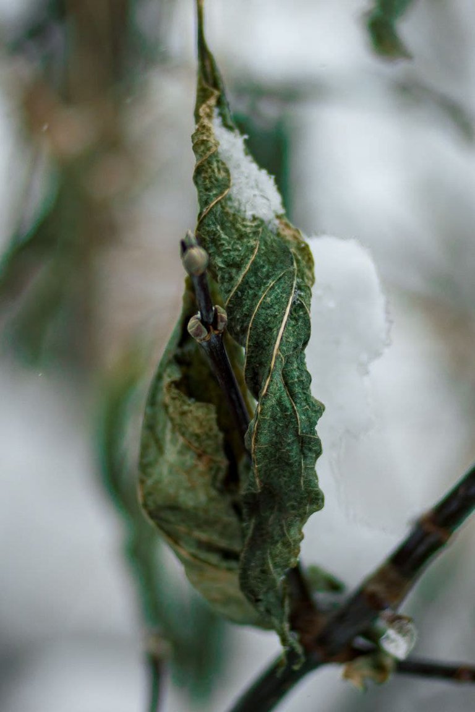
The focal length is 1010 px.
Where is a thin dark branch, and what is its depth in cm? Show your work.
Pixel: (213, 331)
Edge pixels: (187, 234), (243, 441)
Span in pixels = sqrt((243 - 187)**2 + (441 - 234)**2) = 214 px
Physical span ~ 2.3 cm
Depth = focal length * physical span / span in pixels = 1010 * 2.3 / 214 = 10.9 cm
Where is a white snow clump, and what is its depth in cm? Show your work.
Pixel: (344, 349)
Edge pixels: (344, 240), (346, 511)
Span in pixels = sqrt((346 - 344)**2 + (511 - 240)**2) = 271 px
Physical span ~ 3.5 cm
Depth = focal length * physical span / span in pixels = 1010 * 3.5 / 271 = 13.0 cm
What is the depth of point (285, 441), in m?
0.11
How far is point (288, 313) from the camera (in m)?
0.11
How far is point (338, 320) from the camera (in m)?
0.13
